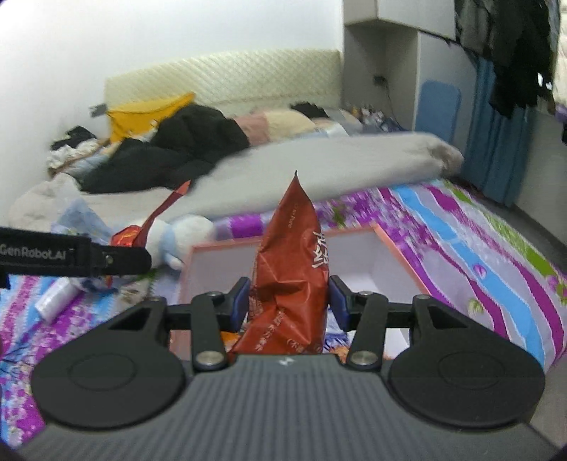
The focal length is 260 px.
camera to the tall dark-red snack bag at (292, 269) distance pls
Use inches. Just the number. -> 5.4
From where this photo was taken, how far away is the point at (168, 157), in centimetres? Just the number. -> 81.2
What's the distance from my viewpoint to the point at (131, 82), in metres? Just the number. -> 1.490
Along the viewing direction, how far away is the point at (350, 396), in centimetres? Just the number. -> 4.4
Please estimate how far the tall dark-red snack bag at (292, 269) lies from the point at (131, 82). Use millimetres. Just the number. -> 2052
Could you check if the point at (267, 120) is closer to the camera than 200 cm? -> Yep.
